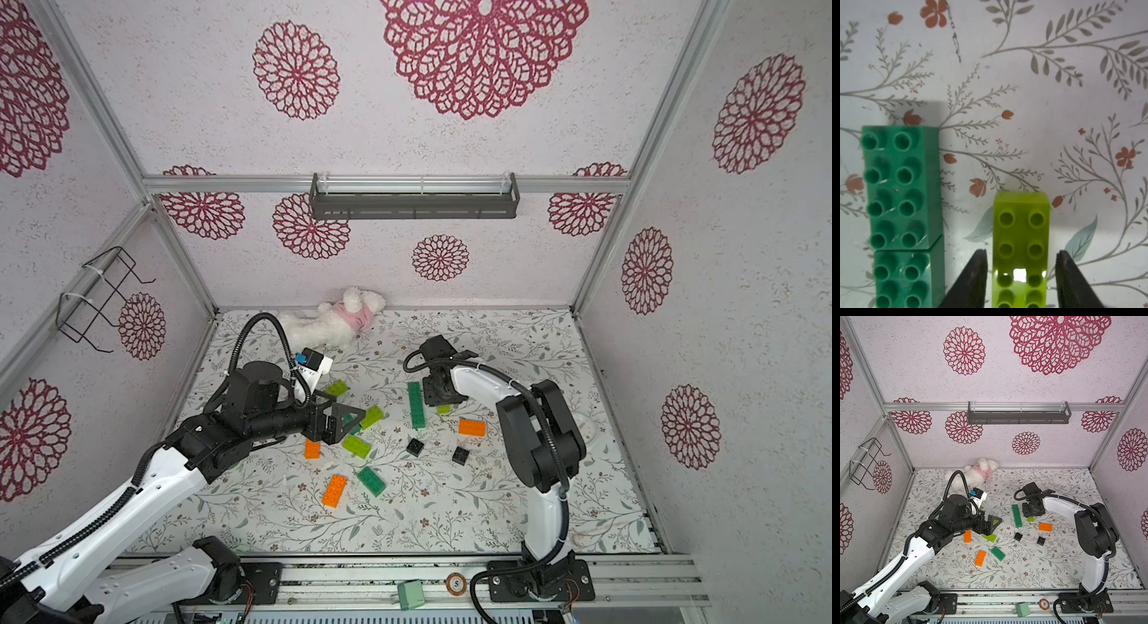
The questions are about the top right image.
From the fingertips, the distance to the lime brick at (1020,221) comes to 2.0 centimeters.
